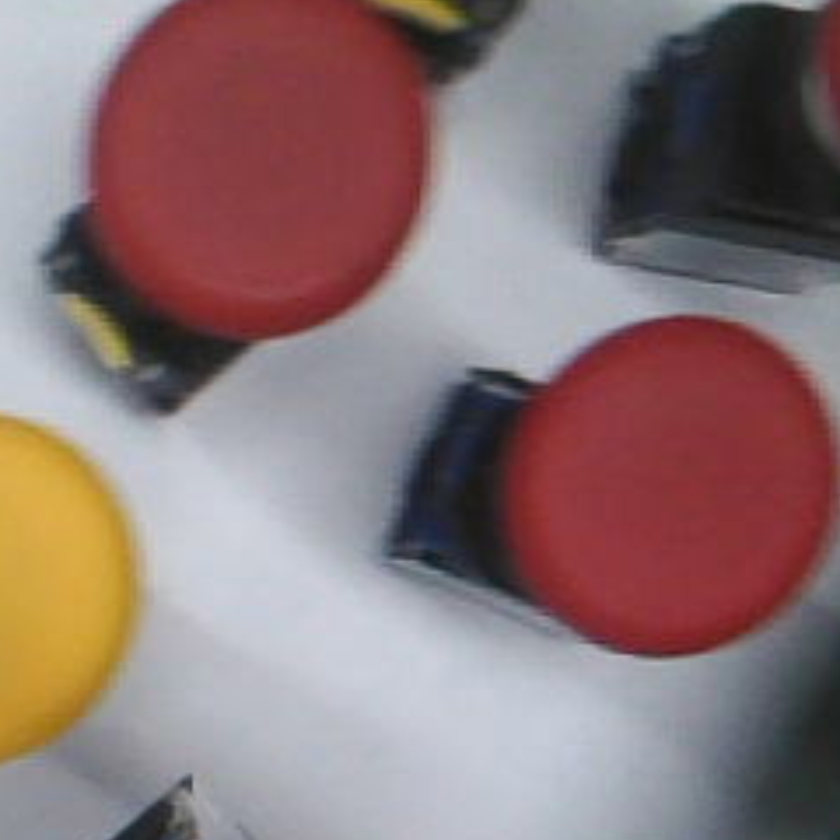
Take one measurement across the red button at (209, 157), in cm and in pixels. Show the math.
Actual size ≈ 3.6 cm
Opposite edges: (92, 157), (425, 157)
Size in pixels = 425 − 92 = 333 px
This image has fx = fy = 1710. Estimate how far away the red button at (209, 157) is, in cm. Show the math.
Depth = focal length × actual size ÷ size in pixels = 1710 × 3.6 ÷ 333 = 18.5 cm
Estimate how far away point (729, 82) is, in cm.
22.8
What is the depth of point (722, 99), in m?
0.229
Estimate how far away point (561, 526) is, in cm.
19.1
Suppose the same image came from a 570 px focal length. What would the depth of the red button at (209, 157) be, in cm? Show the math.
Depth = focal length × actual size ÷ size in pixels = 570 × 3.6 ÷ 333 = 6.2 cm
